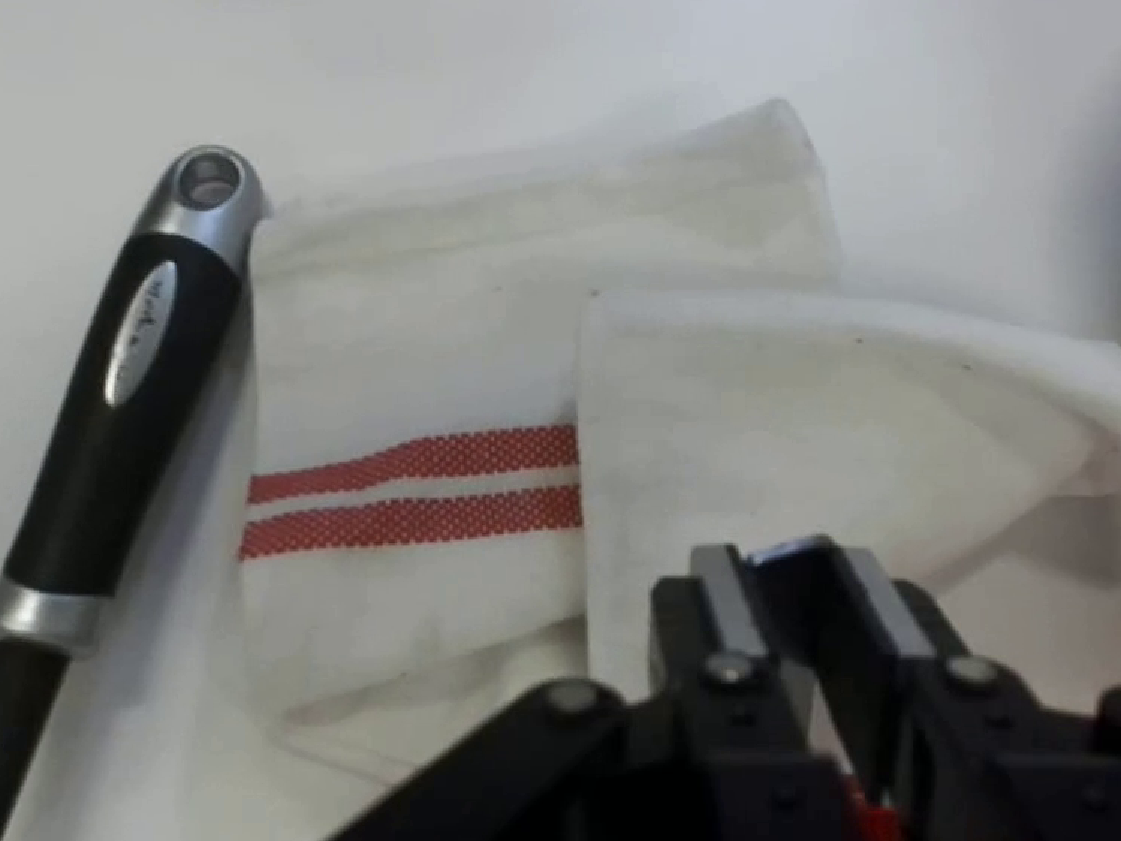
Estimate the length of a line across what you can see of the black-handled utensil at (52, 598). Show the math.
Actual span ≈ 2.2 cm
Edges: (1, 576), (101, 619)
Span in pixels = √((101 − 1)² + (619 − 576)²) = 109 px
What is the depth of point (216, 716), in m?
0.254
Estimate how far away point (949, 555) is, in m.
0.242
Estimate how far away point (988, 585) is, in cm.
26.6
